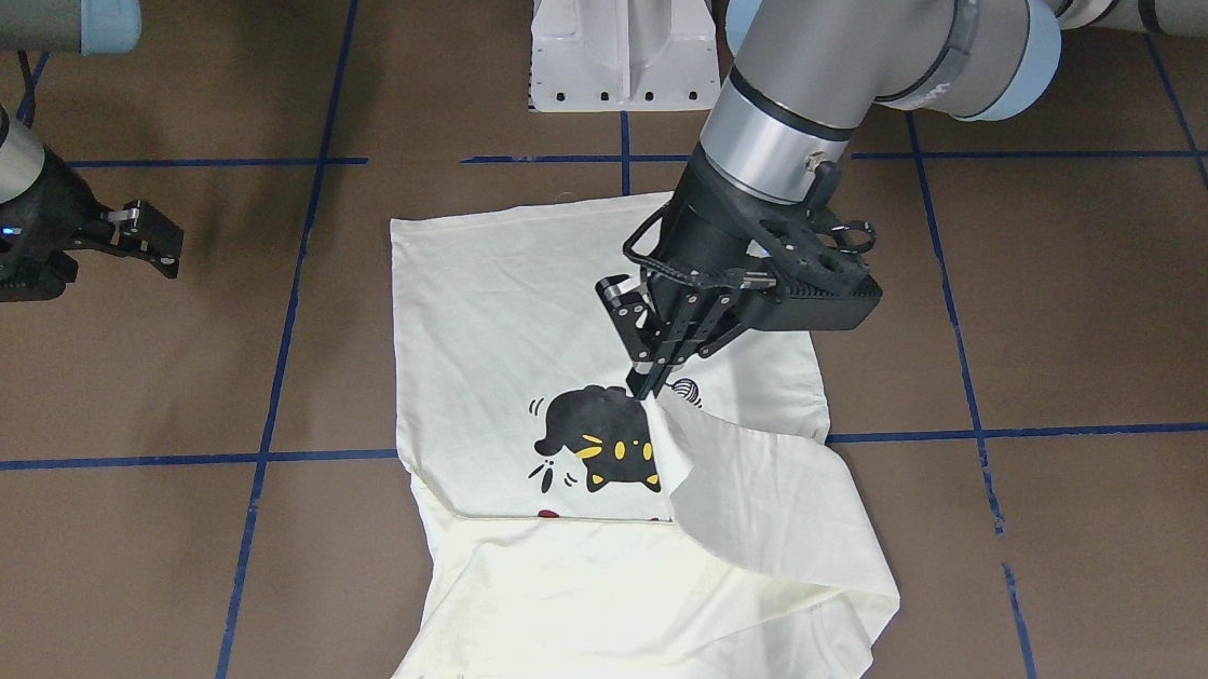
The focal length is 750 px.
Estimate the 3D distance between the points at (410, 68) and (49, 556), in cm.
72.3
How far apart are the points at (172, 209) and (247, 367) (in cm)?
25.2
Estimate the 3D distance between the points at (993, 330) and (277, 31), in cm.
106.3
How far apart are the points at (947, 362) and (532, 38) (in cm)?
72.5
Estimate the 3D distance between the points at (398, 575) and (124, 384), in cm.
39.7
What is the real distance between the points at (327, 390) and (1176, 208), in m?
1.110
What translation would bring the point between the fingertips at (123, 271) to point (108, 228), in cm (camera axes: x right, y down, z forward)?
4.9, -2.8, -8.3
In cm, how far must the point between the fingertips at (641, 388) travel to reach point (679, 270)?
12.3
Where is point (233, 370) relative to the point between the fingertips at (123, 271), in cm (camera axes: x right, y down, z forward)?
2.7, 10.0, 13.2
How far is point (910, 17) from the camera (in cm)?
34.8
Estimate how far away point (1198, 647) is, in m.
0.774
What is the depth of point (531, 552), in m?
0.766
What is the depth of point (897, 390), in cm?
88.0
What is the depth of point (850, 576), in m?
0.763
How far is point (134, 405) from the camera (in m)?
0.825
